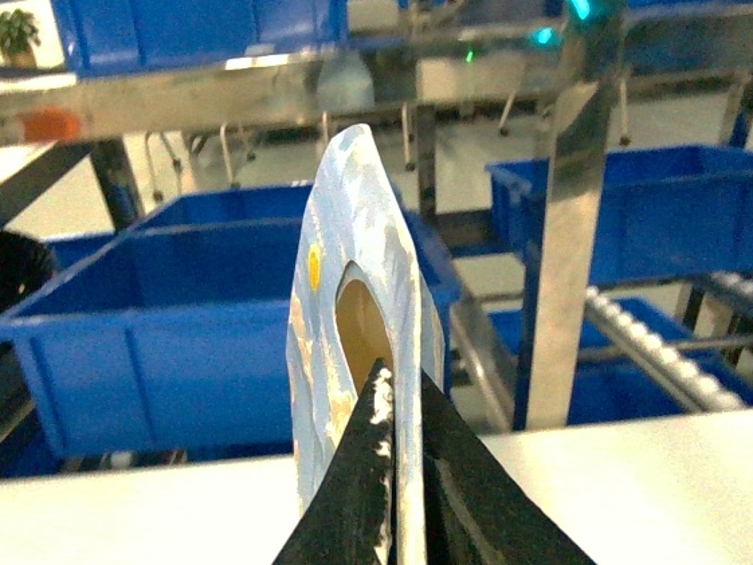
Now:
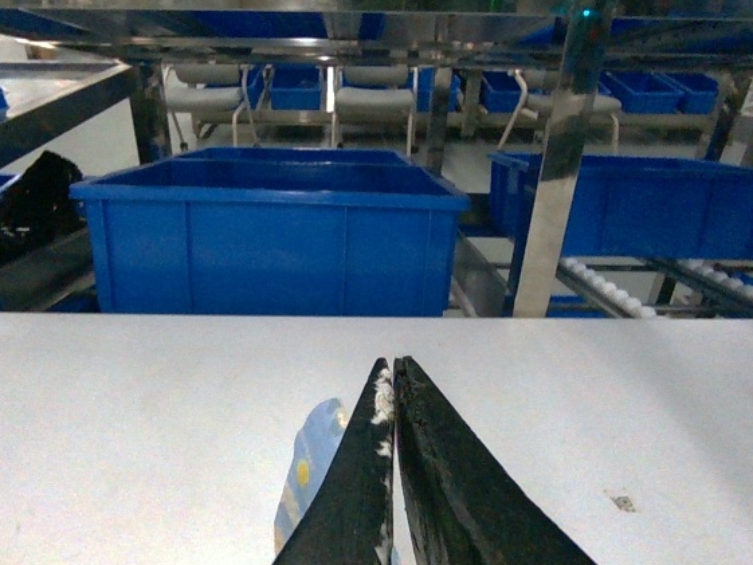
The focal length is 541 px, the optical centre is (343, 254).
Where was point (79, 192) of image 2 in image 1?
[2, 332]
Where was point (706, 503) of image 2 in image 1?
out of view
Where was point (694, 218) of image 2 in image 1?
[728, 225]
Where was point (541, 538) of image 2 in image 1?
on the gripper
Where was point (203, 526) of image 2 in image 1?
out of view
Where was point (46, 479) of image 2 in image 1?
out of view
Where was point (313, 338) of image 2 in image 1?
[287, 492]
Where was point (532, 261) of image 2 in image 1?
[543, 368]
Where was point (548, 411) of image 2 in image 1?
out of view
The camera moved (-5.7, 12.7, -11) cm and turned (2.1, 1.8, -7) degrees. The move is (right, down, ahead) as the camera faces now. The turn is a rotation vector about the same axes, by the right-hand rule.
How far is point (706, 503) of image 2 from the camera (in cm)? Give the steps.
Same point in image 1: out of view, so can't triangulate
Depth ≈ 39.3 cm
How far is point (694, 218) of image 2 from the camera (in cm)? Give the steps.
Same point in image 1: (728, 225)
Lens distortion: small
Corrected for the turn = (728, 225) rotated by (-2.1, -1.8, 7) degrees = (703, 290)
Shift in y = 290 - 218 = 72 px
Pixels from centre = 290 - 254 = 36 px
Depth = (focal length * move down - pixels from centre * move ahead) / shift = (541 * 12.7 - 36 * (-11)) / 72 = (6870.7 - (-396)) / 72 = 7266.7 / 72 = 100.9 cm
